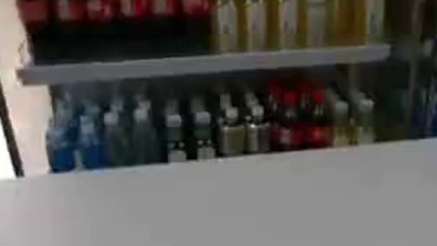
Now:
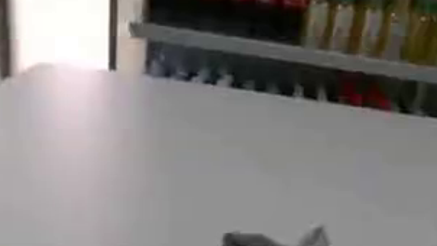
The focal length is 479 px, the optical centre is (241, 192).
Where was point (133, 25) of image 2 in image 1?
[22, 72]
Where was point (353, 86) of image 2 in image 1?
[283, 84]
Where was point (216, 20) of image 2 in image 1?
[115, 46]
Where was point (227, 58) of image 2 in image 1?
[140, 82]
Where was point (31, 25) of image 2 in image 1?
out of view
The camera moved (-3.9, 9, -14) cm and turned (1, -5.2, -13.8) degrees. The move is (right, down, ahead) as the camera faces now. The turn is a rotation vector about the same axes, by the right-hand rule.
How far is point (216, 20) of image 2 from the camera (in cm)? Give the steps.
In image 1: (115, 46)
Lens distortion: small
Without the rotation = (115, 46) rotated by (-1, 5.2, 13.8) degrees = (197, 37)
Shift in x = 197 - 216 = -19 px
Pixels from centre = 197 - 241 = -44 px
Depth = (focal length * move right - pixels from centre * move ahead) / shift = (479 * (-3.9) - (-44) * (-14)) / (-19) = (-1868.1 - 616) / (-19) = -2484.1 / (-19) = 130.7 cm
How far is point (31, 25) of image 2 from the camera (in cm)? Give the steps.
In image 1: out of view, so can't triangulate
Depth by eye ≈ 194.1 cm
